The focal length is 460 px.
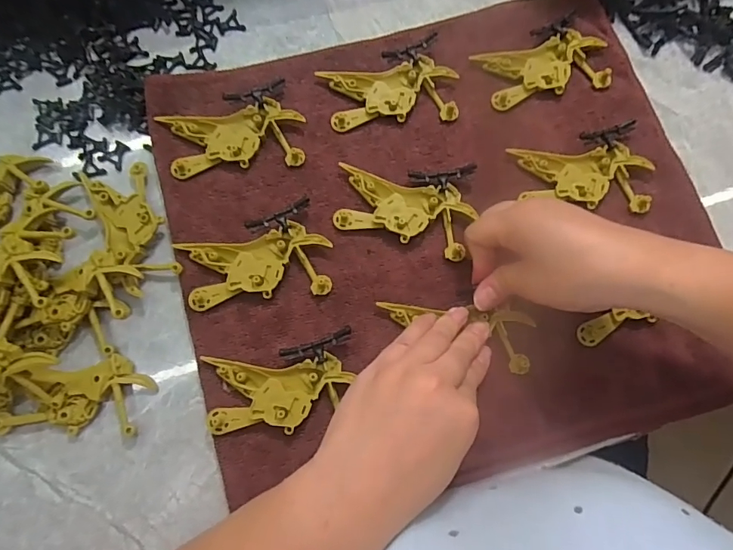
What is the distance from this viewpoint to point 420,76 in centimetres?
35.9

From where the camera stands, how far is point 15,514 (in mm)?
298

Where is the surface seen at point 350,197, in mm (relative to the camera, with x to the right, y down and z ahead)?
(-12, -58, 345)

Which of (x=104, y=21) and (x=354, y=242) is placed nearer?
(x=354, y=242)

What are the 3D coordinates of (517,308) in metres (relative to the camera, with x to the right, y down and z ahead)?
(0.106, 0.024, 0.323)

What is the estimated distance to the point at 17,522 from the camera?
0.973 feet

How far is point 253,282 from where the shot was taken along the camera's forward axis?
1.044ft

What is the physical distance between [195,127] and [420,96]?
0.18 metres

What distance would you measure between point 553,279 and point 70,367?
32.0 cm

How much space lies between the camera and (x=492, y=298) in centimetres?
30.8

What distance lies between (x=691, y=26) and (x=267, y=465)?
1.590 feet

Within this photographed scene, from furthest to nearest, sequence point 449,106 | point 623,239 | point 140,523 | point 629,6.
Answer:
point 629,6 > point 449,106 > point 140,523 > point 623,239

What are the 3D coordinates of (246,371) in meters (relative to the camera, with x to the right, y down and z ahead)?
(-0.080, 0.065, 0.307)

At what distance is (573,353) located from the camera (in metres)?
0.32

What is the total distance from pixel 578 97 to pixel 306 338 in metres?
0.29

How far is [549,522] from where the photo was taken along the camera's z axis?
0.733ft

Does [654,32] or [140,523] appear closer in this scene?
[140,523]

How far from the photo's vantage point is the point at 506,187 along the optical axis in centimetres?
34.8

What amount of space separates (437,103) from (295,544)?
31.4 cm

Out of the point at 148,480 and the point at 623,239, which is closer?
the point at 623,239

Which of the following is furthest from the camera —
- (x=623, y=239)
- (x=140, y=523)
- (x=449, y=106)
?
(x=449, y=106)

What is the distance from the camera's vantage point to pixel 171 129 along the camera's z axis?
344 mm

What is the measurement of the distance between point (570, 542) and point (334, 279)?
0.20 meters
